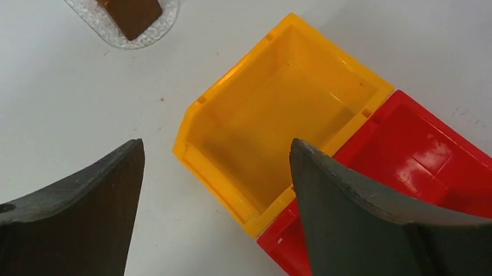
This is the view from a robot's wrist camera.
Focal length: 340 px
how far forward must the claw go to be level with the yellow bin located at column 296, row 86
Approx. 7.0 inches.
Is the target, the yellow bin, left or right of where the fingers are?
Going by the photo, right.
